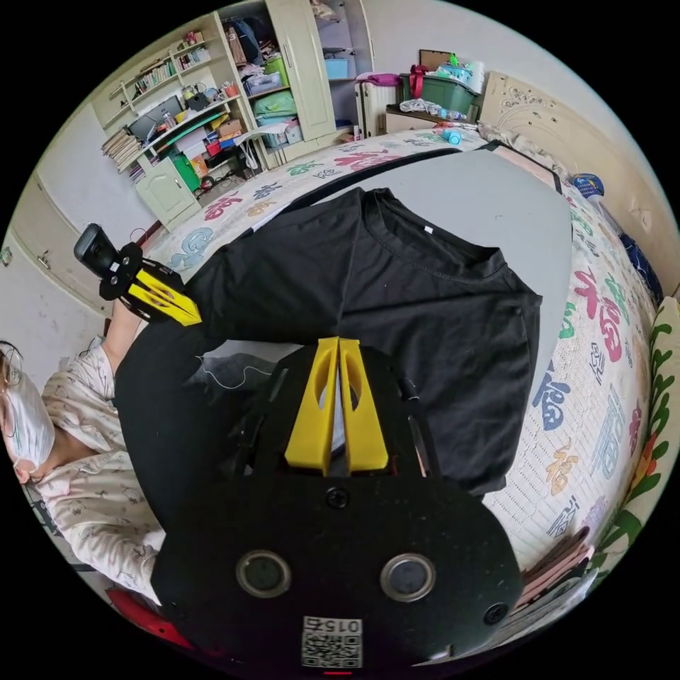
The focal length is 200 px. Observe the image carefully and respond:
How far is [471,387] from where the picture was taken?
21.8cm

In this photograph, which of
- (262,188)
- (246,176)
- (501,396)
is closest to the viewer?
(501,396)

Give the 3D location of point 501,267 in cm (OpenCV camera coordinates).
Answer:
(27.3, -13.5, 26.0)

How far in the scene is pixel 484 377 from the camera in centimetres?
21.8

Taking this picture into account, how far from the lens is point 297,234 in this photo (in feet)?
1.11

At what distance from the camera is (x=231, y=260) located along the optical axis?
322 mm

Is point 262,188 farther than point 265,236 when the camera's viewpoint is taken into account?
Yes

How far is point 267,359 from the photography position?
275mm

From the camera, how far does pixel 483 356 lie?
0.23 m

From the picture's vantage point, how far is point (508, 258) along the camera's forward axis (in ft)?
0.98

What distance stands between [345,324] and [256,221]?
0.38 meters

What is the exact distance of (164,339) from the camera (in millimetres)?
303

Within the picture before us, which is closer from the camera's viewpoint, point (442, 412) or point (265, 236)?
point (442, 412)

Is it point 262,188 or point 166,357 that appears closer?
point 166,357

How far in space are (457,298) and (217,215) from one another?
704mm

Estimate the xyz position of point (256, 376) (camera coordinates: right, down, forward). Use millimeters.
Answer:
(-119, 42, 266)

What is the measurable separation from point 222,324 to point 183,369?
0.11 meters

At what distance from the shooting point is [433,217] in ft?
1.16

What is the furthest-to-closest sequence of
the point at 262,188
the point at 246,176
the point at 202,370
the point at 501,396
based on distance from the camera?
the point at 246,176 > the point at 262,188 > the point at 202,370 > the point at 501,396

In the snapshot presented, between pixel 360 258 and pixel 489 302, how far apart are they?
0.704 ft

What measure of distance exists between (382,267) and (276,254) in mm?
186

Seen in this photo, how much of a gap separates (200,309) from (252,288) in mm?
117

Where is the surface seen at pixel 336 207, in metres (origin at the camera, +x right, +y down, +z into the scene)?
(-0.009, -0.285, 0.355)
